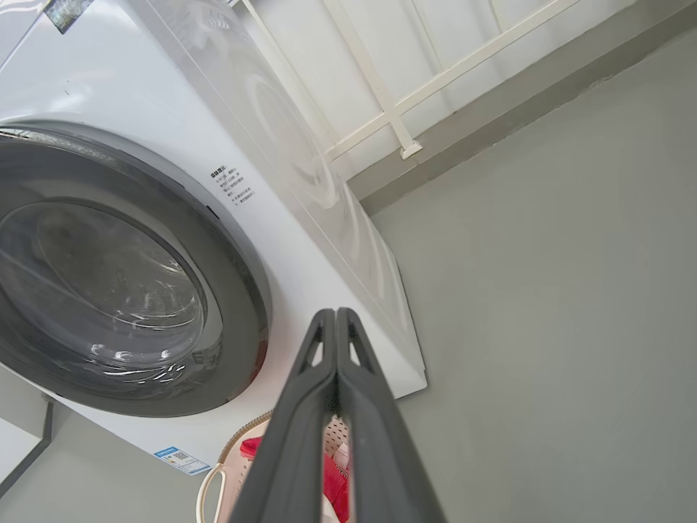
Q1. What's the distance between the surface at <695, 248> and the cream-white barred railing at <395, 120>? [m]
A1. 0.812 m

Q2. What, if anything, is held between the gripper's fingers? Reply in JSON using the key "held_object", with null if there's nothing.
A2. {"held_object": null}

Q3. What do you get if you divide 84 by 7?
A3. 12

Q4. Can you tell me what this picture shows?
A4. A robot gripper points toward a white front-loading washing machine on a grey floor, with a basket holding something red below it and a pale railing along the wall behind.

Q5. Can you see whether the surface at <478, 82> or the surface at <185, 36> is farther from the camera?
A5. the surface at <478, 82>

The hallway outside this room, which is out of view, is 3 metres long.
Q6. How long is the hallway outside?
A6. 3 metres

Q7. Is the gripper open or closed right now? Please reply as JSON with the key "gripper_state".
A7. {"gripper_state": "closed"}

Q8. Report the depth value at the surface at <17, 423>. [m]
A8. 1.252 m

